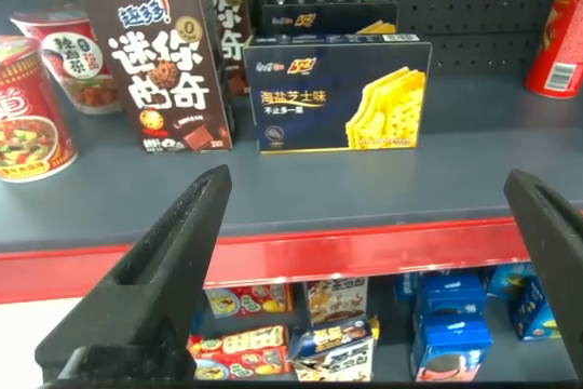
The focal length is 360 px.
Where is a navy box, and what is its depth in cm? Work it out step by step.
Pixel: (341, 97)
Edges: (250, 96), (426, 90)
Apparent size = √((426 − 250)² + (96 − 90)²) = 176 px
True size ≈ 14.9 cm
Distance = focal length × true size ÷ apparent size = 360 × 14.9 ÷ 176 = 30.5 cm
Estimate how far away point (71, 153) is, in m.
0.302
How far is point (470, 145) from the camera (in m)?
0.352
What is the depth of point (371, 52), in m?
0.280
